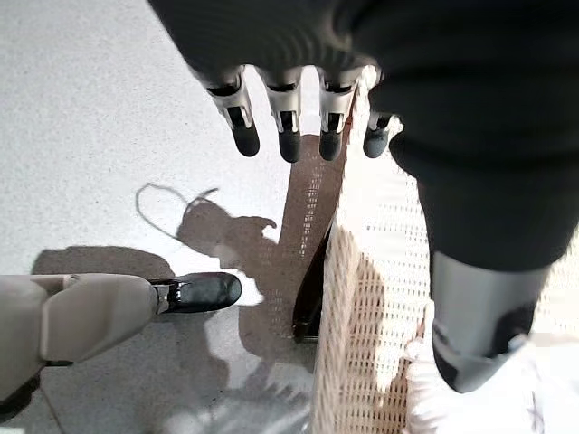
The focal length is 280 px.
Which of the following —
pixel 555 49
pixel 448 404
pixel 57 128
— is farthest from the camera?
pixel 57 128

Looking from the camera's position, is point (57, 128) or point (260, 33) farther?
point (57, 128)

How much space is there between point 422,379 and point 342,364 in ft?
0.186

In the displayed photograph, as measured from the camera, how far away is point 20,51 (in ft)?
1.485

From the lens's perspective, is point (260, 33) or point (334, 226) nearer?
point (260, 33)

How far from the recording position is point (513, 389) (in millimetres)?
211

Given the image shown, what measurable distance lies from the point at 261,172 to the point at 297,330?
0.290 meters

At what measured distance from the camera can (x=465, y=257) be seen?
0.064 meters

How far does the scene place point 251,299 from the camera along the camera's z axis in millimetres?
502

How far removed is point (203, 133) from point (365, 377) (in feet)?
1.519

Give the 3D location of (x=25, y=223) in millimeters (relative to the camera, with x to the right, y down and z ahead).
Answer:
(-412, -14, 432)

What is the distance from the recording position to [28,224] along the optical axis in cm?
43.3

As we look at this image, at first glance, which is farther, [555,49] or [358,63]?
[358,63]

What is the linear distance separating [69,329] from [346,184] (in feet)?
0.779

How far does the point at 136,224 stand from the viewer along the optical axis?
472 millimetres

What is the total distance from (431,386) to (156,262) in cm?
43.5

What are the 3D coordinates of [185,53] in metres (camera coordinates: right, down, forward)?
(-0.031, -0.050, 0.078)

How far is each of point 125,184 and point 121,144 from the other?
0.225ft

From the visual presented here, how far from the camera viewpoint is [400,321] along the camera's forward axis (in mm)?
231

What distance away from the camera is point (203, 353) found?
48.2cm

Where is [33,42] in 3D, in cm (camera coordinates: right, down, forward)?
(-43.3, -31.5, 45.9)

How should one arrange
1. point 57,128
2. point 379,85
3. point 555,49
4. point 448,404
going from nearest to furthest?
1. point 555,49
2. point 379,85
3. point 448,404
4. point 57,128

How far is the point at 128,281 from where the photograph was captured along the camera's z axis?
28.3 centimetres
